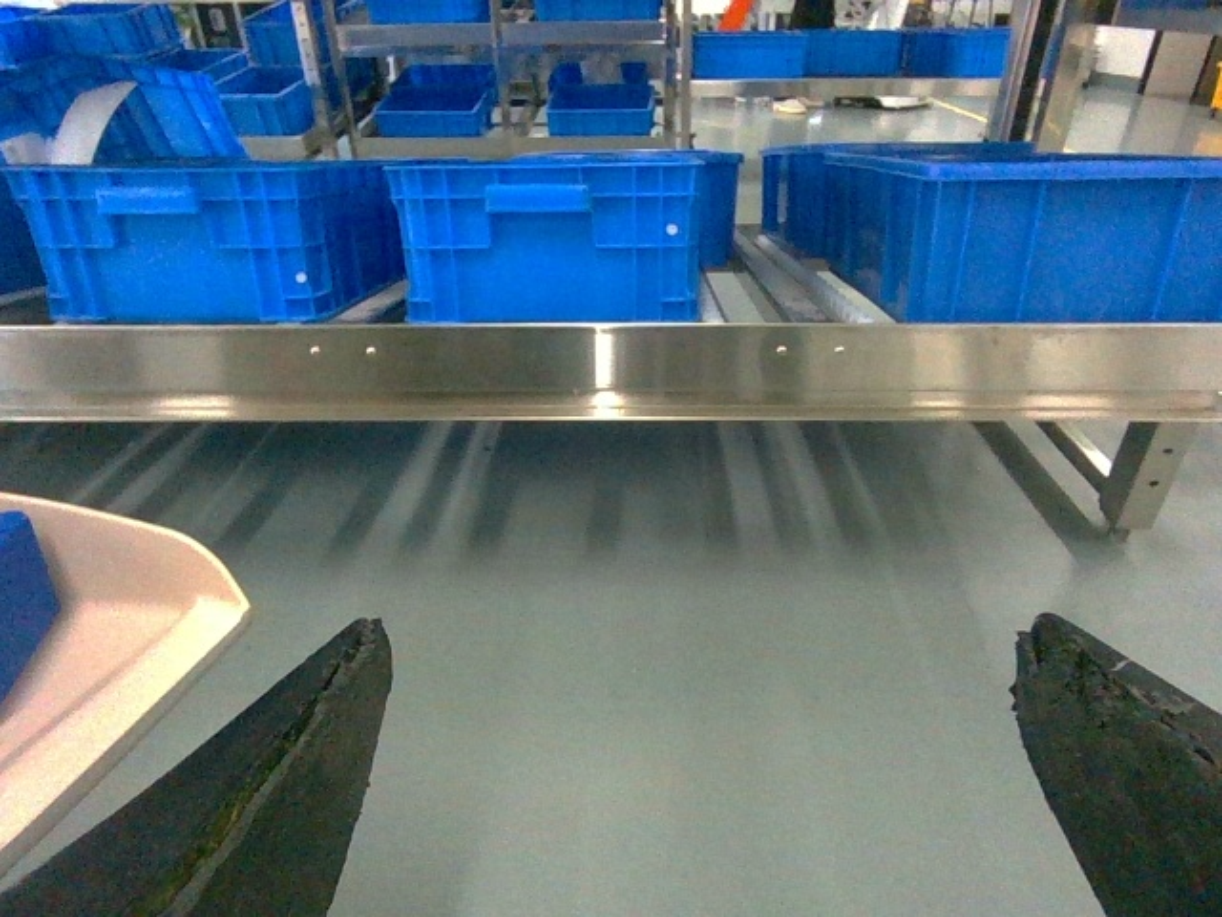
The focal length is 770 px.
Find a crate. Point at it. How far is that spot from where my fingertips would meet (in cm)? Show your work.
Where the fingertips would meet: pixel (689, 645), depth ≈ 10.1 cm
Crate: pixel (600, 228), depth ≈ 77.0 cm
Ahead = object depth - fingertip depth = 77.0 - 10.1 = 66.9 cm
Right of the fingertips ≈ -3.0 cm
Down from the fingertips ≈ -26.7 cm
Total distance = sqrt(ahead^2 + right^2 + down^2) = sqrt(66.9^2 + (-3.0)^2 + (-26.7)^2) = 72.1 cm
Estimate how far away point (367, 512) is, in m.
1.141
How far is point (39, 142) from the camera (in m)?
1.201
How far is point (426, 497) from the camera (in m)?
1.173
